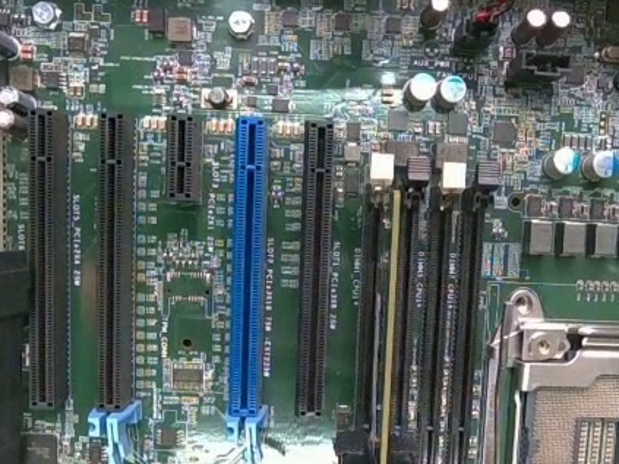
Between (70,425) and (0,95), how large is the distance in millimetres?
102

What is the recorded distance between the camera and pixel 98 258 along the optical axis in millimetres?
179

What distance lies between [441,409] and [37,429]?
0.130 meters

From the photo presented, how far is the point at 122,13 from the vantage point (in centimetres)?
18.3

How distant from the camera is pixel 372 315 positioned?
18.0cm

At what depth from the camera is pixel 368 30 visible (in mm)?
182

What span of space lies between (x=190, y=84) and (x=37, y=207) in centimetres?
5.9

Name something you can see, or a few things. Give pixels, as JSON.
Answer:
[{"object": "thin green ram", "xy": [392, 343]}]

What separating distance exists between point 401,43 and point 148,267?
0.105 meters

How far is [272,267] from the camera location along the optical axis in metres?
0.182

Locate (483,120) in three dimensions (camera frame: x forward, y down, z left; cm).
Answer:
(18.1, -3.5, -5.5)

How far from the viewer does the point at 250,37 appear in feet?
0.598

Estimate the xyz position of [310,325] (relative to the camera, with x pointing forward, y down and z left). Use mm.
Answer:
(179, 29, -1)

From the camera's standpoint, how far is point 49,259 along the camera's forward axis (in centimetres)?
17.6

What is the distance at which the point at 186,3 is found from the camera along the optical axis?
0.182 meters
